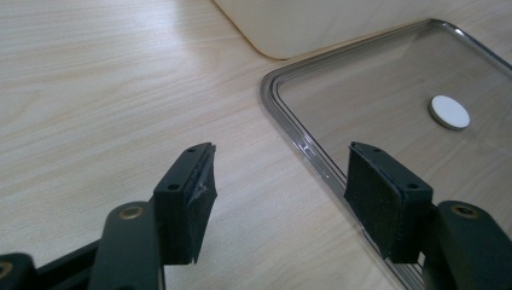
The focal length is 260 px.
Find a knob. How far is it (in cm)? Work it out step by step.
Location: (449, 112)
Edge pixels: (432, 97), (464, 128)
Size in the image = sqrt((464 - 432)^2 + (128 - 97)^2) = 45 px
True size: about 3.7 cm
Depth = focal length * true size / size in the image = 260 * 3.7 / 45 = 21.4 cm
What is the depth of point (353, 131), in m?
0.203
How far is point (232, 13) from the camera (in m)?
0.227
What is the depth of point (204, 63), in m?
0.207
